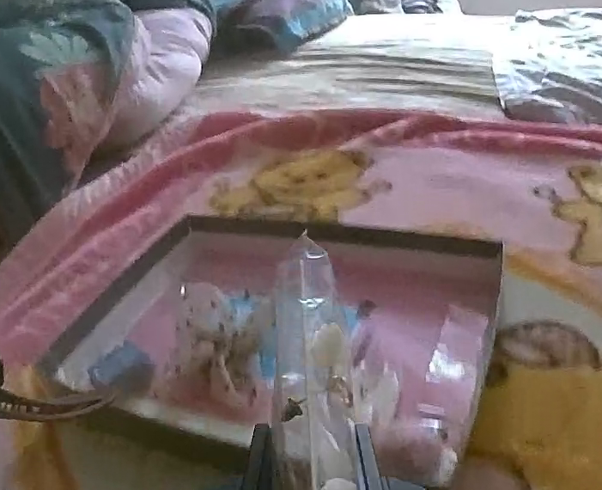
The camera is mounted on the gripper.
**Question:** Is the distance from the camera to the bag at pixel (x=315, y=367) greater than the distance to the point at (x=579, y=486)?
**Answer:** No

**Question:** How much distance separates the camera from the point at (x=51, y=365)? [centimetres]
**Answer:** Around 36.3 cm

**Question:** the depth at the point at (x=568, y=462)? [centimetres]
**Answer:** Around 25.7 cm

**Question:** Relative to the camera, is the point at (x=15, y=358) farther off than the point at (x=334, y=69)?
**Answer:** No

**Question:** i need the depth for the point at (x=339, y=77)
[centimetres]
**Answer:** Around 102.3 cm

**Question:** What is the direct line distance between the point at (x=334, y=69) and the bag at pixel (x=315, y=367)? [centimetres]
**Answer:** Around 104.6 cm

